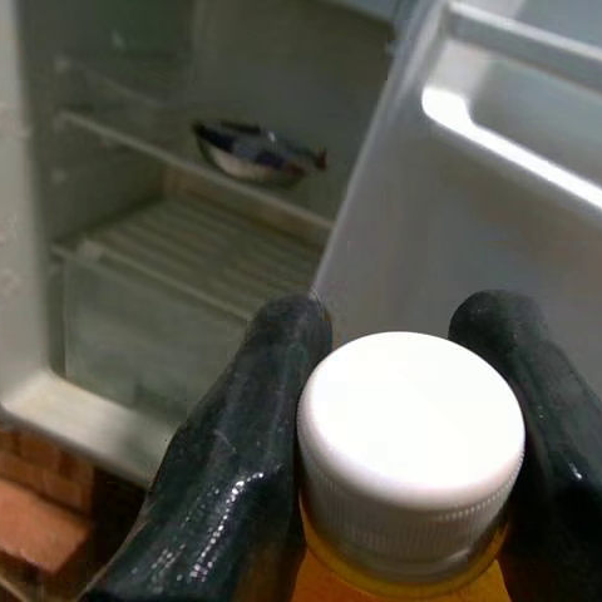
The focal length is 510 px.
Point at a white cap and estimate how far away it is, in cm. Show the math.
Position in the image: (410, 423)
Edge pixels: (356, 565), (447, 341)
Size in pixels = sqrt((447 - 356)**2 + (565 - 341)**2) = 242 px
Real size ~ 3.2 cm
Distance = focal length * real size / size in pixels = 510 * 3.2 / 242 = 6.7 cm
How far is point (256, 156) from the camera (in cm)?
57.4
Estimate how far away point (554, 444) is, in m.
0.059
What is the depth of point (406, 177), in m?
0.293
